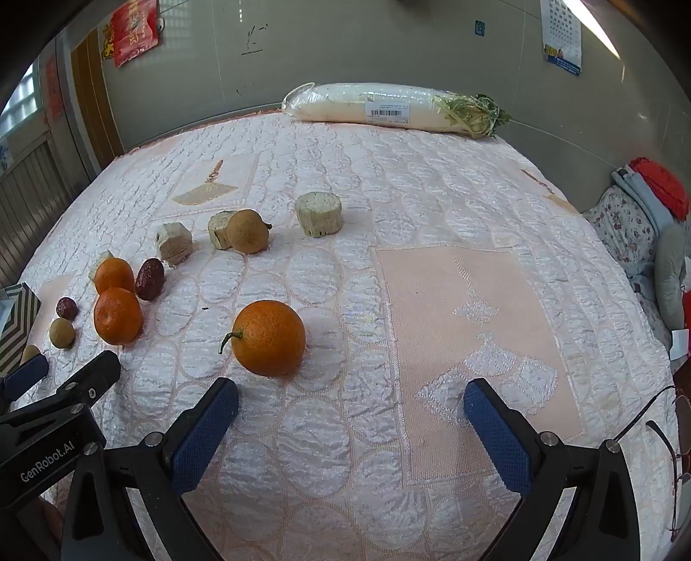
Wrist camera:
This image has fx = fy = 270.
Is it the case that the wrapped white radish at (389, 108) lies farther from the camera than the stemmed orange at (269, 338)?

yes

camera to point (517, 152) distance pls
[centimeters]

28.4 centimeters

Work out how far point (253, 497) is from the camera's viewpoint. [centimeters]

8.1 centimeters

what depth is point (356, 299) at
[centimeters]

13.9 centimeters

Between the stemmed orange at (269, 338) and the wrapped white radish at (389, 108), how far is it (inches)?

13.5 inches

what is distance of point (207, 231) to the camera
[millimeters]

179 millimeters

